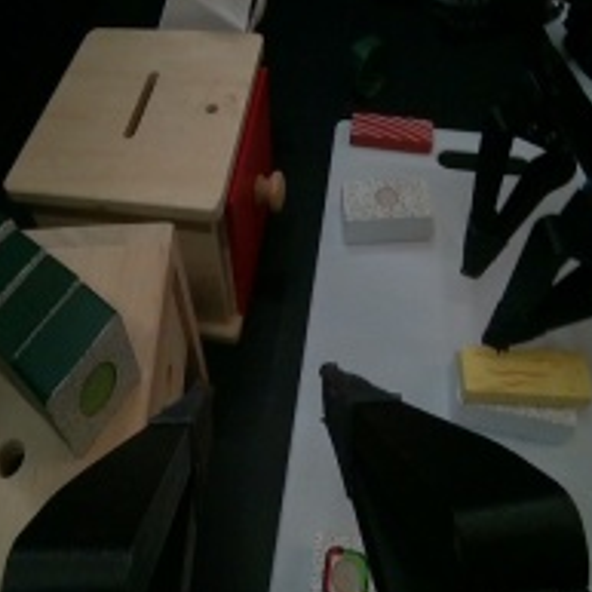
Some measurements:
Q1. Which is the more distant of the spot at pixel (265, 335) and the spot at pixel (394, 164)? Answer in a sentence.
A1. Of the spot at pixel (265, 335) and the spot at pixel (394, 164), the camera is farther from the spot at pixel (394, 164).

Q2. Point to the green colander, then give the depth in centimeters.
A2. This photo doesn't show any green colander.

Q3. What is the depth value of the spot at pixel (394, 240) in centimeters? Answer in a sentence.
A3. Looking through the camera, the spot at pixel (394, 240) is about 39.0 centimetres away.

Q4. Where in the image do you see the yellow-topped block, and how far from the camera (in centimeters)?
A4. (529, 381), 29.9 centimetres

